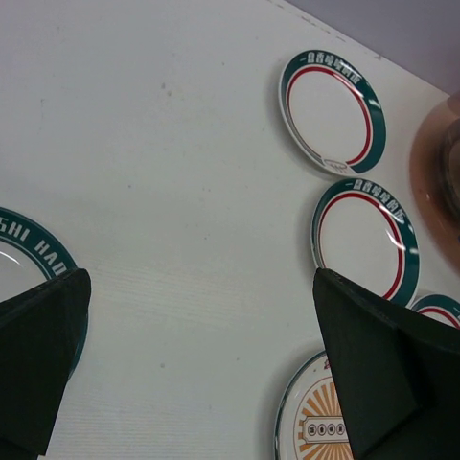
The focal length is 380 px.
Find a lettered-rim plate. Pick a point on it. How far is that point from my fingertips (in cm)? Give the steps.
Where the fingertips would meet: at (200, 276), depth: about 14.9 cm
Lettered-rim plate: at (326, 62), depth: about 55.6 cm
Forward = object depth - fingertip depth = 55.6 - 14.9 = 40.7 cm
Right of the fingertips: about 17.2 cm
Down from the fingertips: about -27.4 cm
Distance = sqrt(forward^2 + right^2 + down^2) = sqrt(40.7^2 + 17.2^2 + (-27.4)^2) = 52.0 cm
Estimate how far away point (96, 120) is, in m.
0.398
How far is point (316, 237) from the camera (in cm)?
47.7
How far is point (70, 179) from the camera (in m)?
0.373
